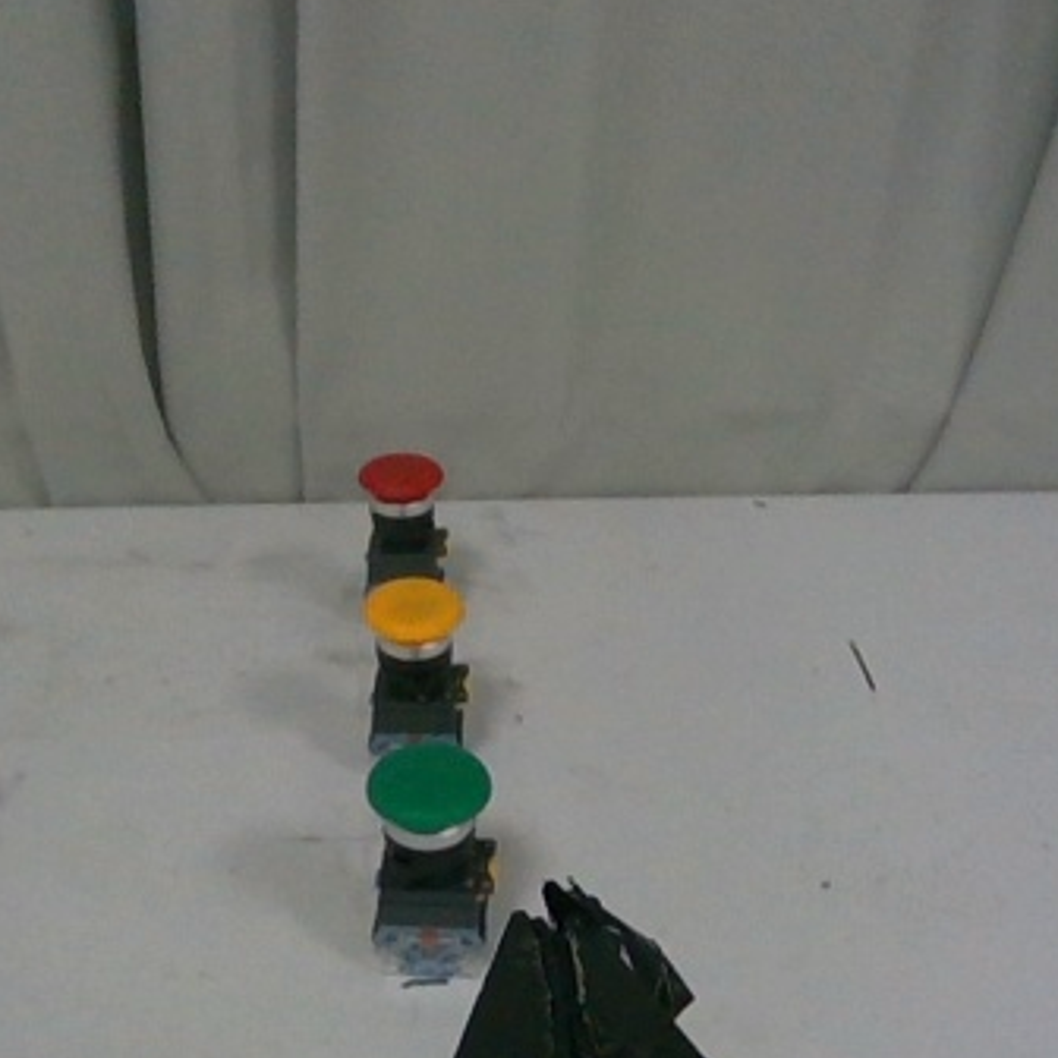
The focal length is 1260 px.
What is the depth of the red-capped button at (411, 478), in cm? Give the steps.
Actual size ≈ 3.6 cm
Edge pixels: (360, 478), (442, 478)
Size in pixels = 442 - 360 = 82 px
Distance = focal length * actual size / size in pixels = 1260 * 3.6 / 82 = 55.3 cm
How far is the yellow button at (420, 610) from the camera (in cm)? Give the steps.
Actual size ≈ 3.6 cm
Edge pixels: (363, 610), (461, 610)
Size in pixels = 461 - 363 = 98 px
Distance = focal length * actual size / size in pixels = 1260 * 3.6 / 98 = 46.3 cm
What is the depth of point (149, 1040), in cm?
40.0
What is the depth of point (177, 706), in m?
0.545
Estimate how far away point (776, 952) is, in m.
0.422
